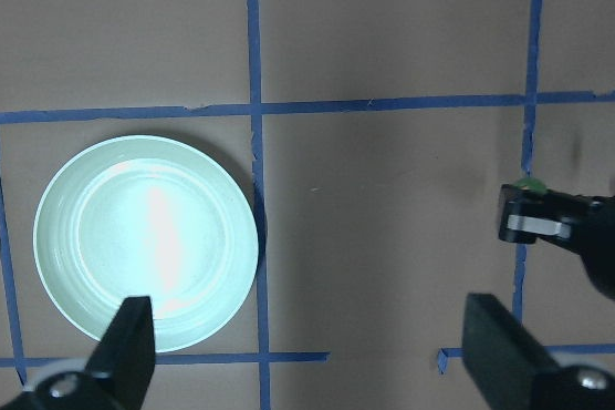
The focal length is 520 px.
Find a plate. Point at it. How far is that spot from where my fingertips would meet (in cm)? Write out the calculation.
Where the fingertips would meet: pixel (307, 309), depth: about 15.9 cm
Plate: pixel (142, 216), depth: about 46.6 cm
Forward = object depth - fingertip depth = 46.6 - 15.9 = 30.7 cm
Right of the fingertips: about -12.7 cm
Down from the fingertips: about -0.9 cm
Distance = sqrt(forward^2 + right^2 + down^2) = sqrt(30.7^2 + (-12.7)^2 + (-0.9)^2) = 33.2 cm
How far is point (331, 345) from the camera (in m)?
0.493
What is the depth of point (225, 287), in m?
0.469
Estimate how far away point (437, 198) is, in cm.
46.4
